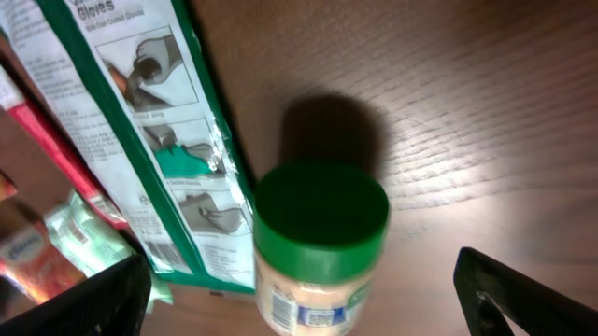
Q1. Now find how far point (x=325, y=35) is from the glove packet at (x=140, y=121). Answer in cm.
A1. 11.9 centimetres

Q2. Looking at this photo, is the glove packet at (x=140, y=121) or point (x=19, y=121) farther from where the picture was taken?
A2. point (x=19, y=121)

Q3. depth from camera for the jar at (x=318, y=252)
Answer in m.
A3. 0.119 metres

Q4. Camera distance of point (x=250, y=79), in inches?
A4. 6.3 inches

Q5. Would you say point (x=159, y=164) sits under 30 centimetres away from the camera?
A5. yes

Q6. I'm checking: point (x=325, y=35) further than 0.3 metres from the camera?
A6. no

